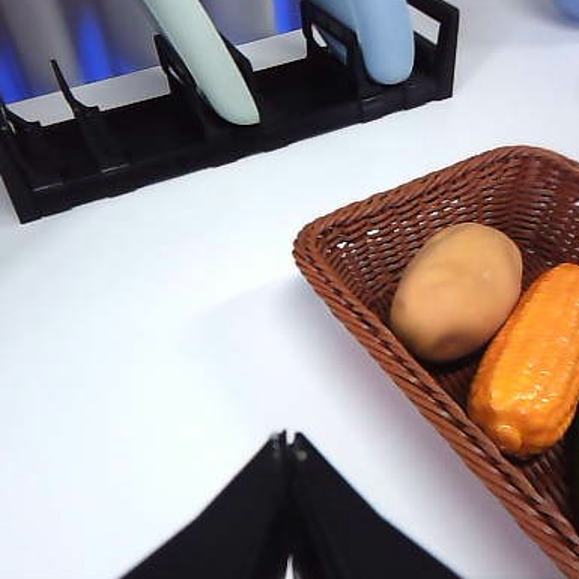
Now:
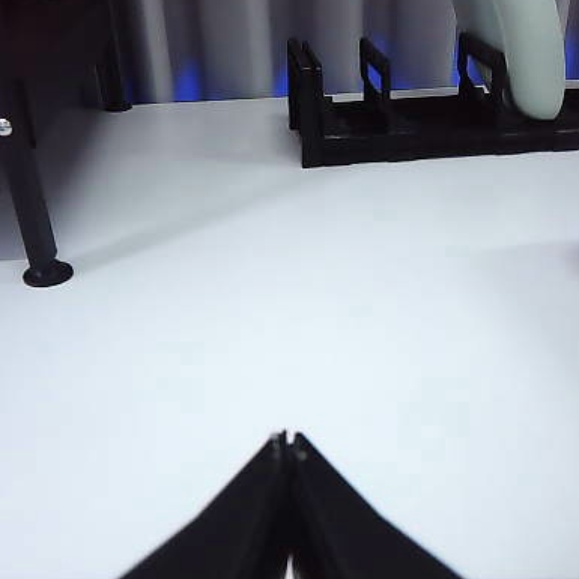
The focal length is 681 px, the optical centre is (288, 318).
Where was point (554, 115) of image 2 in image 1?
[256, 119]
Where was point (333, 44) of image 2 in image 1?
[33, 40]
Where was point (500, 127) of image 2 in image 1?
[209, 139]
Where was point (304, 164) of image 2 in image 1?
[20, 218]
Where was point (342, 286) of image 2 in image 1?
[66, 390]
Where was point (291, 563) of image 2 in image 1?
on the gripper
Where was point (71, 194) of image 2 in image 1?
out of view
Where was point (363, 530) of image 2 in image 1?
on the gripper
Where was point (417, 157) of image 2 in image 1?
[136, 184]
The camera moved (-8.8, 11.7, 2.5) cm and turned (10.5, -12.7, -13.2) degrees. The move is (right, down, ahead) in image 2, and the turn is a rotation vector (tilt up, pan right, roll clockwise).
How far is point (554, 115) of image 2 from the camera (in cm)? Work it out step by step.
In image 1: (256, 119)
Lens distortion: small
With the camera's turn undone = (256, 119) rotated by (-10.5, 12.7, 13.2) degrees = (437, 261)
Shift in y = 261 − 115 = 146 px
Pixels from centre = 261 − 318 = -57 px
Depth = (focal length × move down − pixels from centre × move ahead) ÷ shift = (681 × 11.7 − (-57) × 2.5) ÷ 146 = (7967.7 − (-142.5)) ÷ 146 = 8110.2 ÷ 146 = 55.5 cm
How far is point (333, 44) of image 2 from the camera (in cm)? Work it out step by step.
In image 1: (33, 40)
Lens distortion: small
With the camera's turn undone = (33, 40) rotated by (-10.5, 12.7, 13.2) degrees = (251, 157)
Shift in y = 157 − 44 = 113 px
Pixels from centre = 157 − 318 = -161 px
Depth = (focal length × move down − pixels from centre × move ahead) ÷ shift = (681 × 11.7 − (-161) × 2.5) ÷ 113 = (7967.7 − (-402.5)) ÷ 113 = 8370.2 ÷ 113 = 74.1 cm
